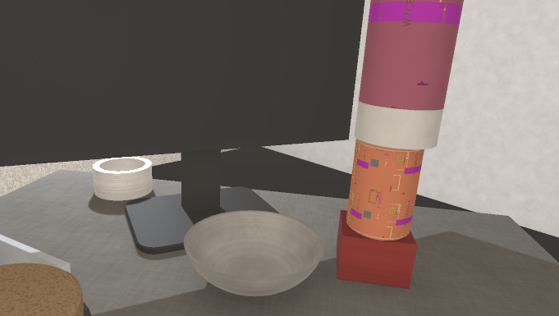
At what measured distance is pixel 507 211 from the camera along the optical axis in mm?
2516

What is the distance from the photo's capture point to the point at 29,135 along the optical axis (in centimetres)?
45.1

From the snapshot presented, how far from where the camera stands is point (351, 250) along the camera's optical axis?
1.472 ft

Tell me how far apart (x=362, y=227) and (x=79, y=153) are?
360mm

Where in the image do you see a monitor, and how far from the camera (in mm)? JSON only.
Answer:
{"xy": [164, 69], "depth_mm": 504}

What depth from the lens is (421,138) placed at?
39.8 centimetres

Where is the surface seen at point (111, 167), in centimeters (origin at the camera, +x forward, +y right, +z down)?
(69.3, -30.6, 1.8)

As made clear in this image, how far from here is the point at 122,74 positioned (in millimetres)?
481

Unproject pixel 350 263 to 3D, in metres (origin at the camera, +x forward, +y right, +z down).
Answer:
(0.453, 0.083, 0.122)

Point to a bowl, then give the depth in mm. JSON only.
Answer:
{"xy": [254, 251], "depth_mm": 498}

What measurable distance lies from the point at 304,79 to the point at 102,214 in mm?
375

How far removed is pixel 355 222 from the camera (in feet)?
1.47

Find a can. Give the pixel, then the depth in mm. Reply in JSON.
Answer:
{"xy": [383, 190], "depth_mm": 421}

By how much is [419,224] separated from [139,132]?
447mm

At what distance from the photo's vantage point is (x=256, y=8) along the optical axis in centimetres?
54.0

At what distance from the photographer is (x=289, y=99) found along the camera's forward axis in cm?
60.5

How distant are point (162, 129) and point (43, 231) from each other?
0.22m
